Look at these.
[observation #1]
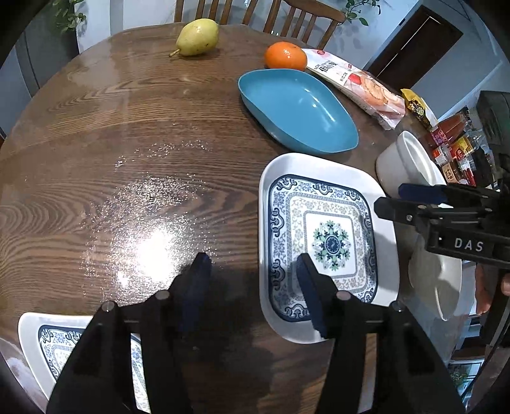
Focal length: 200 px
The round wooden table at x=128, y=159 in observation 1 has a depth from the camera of 13.1 centimeters.
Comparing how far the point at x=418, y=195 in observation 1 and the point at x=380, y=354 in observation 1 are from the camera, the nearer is the point at x=380, y=354 in observation 1.
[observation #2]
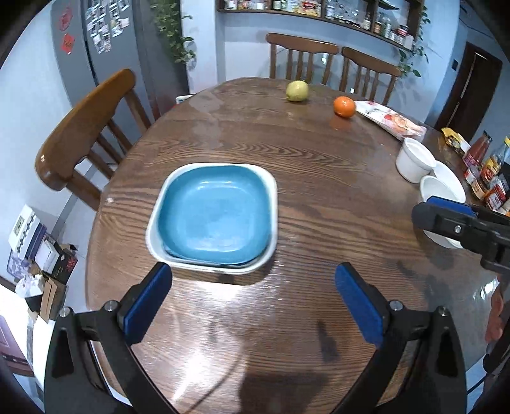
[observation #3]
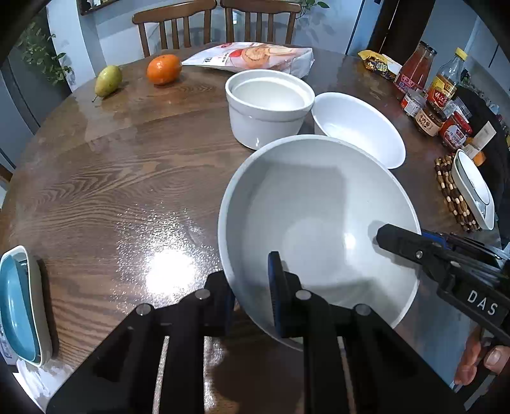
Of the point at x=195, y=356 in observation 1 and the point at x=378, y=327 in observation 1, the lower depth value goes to the point at x=378, y=327 in observation 1.
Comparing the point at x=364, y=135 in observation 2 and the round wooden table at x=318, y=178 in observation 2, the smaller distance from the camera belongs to the round wooden table at x=318, y=178 in observation 2.
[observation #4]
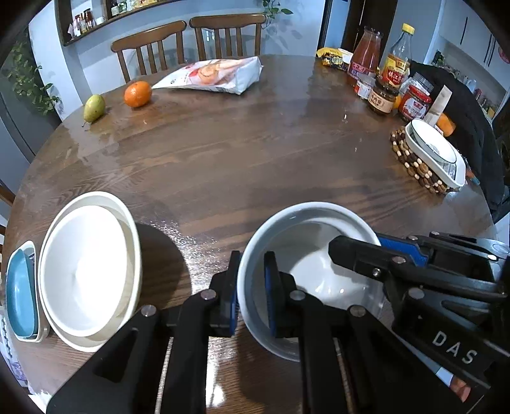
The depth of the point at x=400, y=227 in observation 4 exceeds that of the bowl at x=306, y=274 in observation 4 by 6.2 centimeters.
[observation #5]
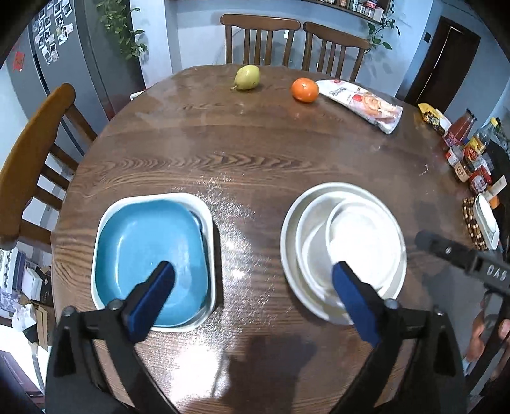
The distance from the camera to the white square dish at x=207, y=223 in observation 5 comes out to 19.5 centimeters.
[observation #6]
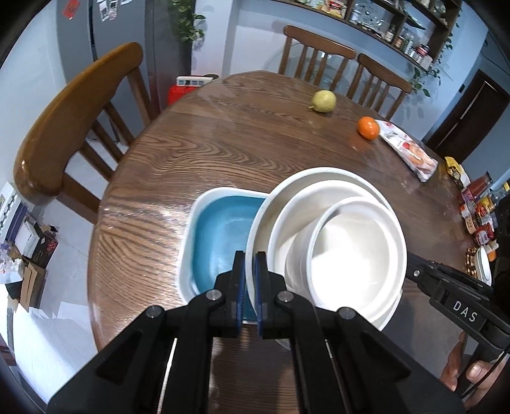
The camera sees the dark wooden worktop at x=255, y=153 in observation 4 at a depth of 24.0 centimeters.
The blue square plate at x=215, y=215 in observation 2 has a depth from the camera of 23.5 centimeters.
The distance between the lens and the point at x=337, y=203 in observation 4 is 20.8 centimeters.
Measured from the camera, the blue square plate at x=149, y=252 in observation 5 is 18.9 centimeters away.
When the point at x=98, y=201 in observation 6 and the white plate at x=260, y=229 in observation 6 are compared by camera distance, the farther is the point at x=98, y=201 in observation 6.
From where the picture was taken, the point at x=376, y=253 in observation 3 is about 13.2 centimeters away.
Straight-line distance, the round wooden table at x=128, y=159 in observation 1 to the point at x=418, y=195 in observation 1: 27.2 centimeters.
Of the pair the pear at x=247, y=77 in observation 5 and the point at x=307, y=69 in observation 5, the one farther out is the point at x=307, y=69 in observation 5.
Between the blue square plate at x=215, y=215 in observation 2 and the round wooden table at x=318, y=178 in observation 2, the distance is 16.8 centimeters.
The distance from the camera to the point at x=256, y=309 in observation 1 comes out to 12.3 centimeters.
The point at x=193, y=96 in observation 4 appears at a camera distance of 32.0 centimeters.
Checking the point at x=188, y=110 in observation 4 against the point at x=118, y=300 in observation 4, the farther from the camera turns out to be the point at x=188, y=110 in observation 4.
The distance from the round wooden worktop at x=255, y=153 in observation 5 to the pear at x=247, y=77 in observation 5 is 20.4 centimeters.
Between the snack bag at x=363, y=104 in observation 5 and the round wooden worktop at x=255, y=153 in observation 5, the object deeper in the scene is the snack bag.
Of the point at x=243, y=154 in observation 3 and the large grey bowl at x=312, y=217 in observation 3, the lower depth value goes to the large grey bowl at x=312, y=217 in observation 3.
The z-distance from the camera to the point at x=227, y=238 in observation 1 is 13.6 centimeters.
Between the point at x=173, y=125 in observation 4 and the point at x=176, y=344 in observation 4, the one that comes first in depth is the point at x=176, y=344 in observation 4.
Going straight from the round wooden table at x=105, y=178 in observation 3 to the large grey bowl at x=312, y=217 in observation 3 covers 22.0 centimeters.
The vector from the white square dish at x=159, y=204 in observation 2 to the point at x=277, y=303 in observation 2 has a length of 17.6 centimeters.
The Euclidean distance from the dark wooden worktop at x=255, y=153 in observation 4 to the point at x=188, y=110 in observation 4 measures 16.2 centimeters.
